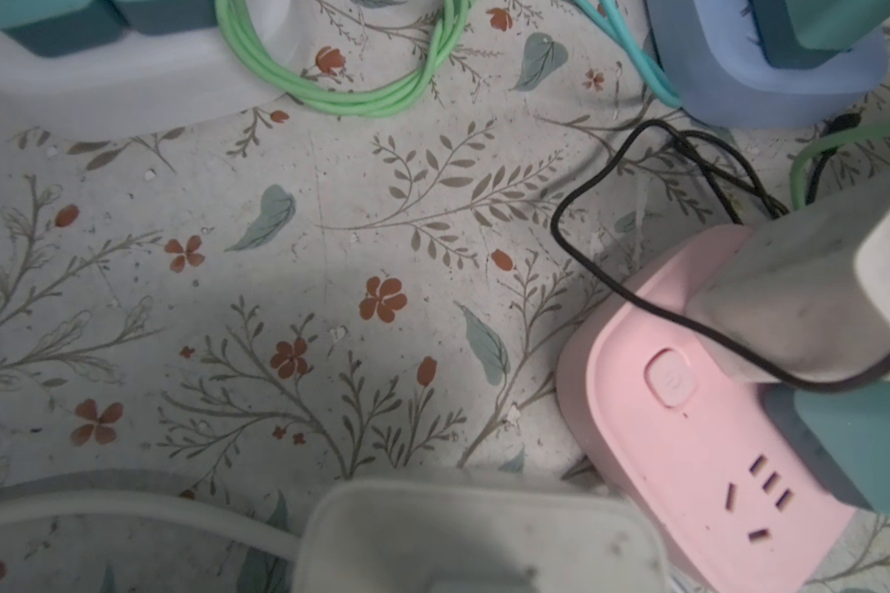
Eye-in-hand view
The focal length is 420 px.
Query: Which direction, right or left, do you sweep the white plug at (834, 293) to get it farther from the gripper, as the camera sees it?
Result: right
Query: If the white plug at (834, 293) were pushed farther away from the gripper in the camera view, which side of the gripper would it end up on, left or right?
Result: right
